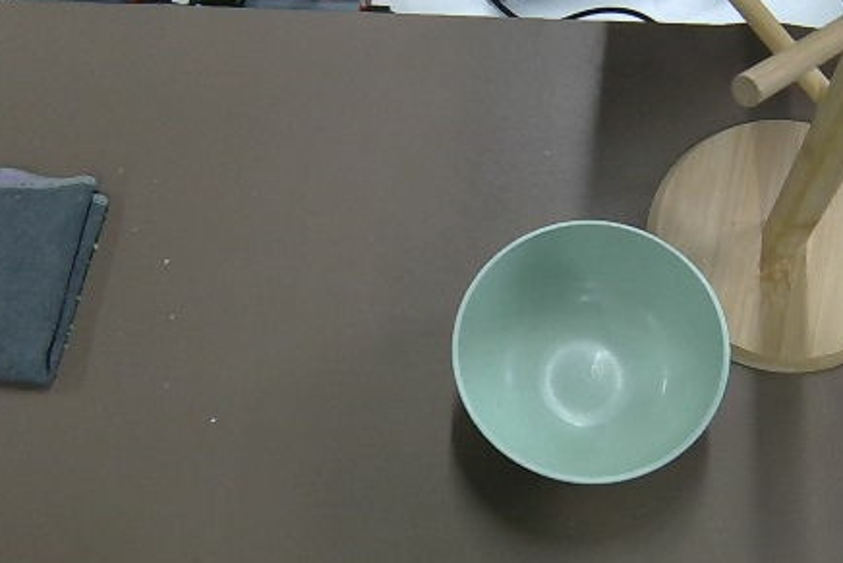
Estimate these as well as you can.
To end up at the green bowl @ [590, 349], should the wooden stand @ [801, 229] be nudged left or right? Left.
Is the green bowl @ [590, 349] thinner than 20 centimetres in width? Yes.
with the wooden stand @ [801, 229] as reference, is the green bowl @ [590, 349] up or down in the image Down.
